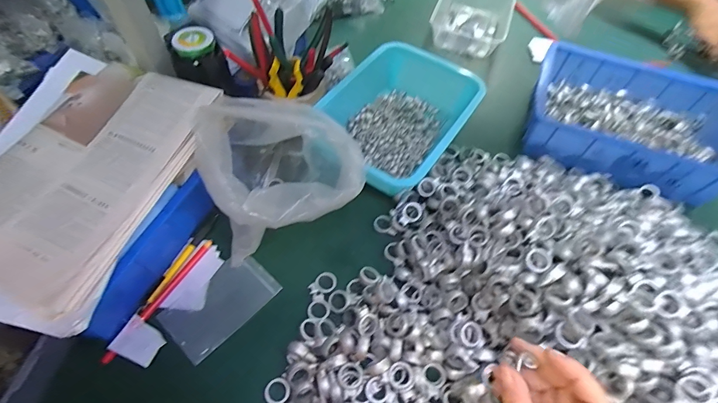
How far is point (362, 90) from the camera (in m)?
0.55
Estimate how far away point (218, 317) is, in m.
0.45
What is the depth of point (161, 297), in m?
0.45
